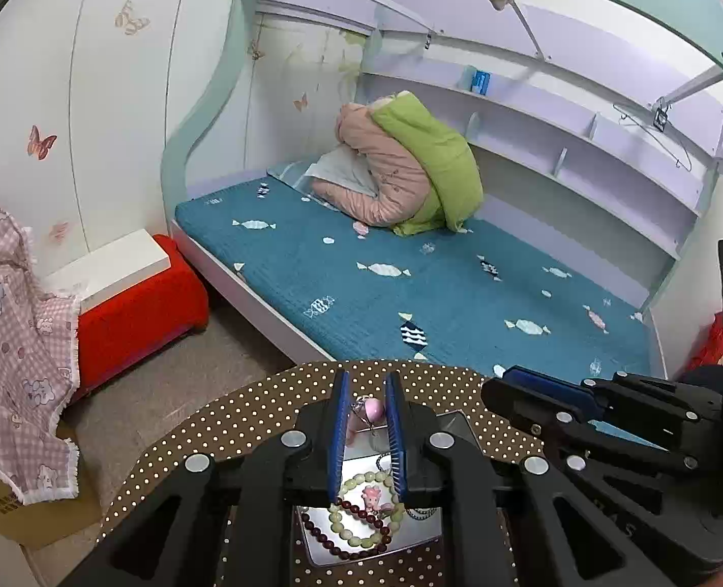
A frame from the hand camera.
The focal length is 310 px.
Q1. Out of the point at <562, 457> and the metal tray at <417, 536>, which is closer in?
A1. point at <562, 457>

Q2. If I'm looking through this camera, how far away is the point at <134, 231>? I need it in mm. Number only.
A2. 1014

Q3. Which object lies further away from the lens, the point at <122, 224> or the point at <216, 449>?
A3. point at <122, 224>

